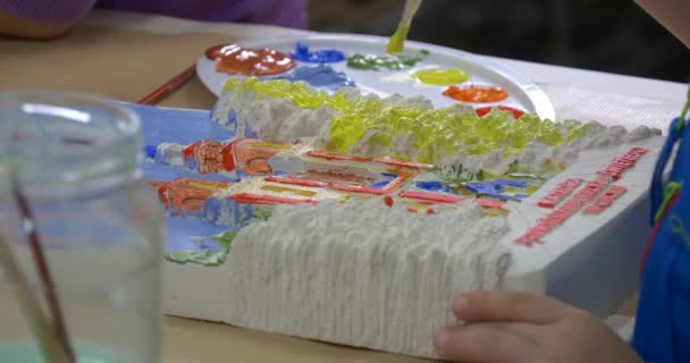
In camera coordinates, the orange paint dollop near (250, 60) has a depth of 1055 millimeters.
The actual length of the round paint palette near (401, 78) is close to 219 millimeters.
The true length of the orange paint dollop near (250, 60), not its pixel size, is 59 millimeters.
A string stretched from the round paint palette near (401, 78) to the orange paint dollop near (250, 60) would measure 99 millimeters.
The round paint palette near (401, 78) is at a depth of 1052 millimeters.
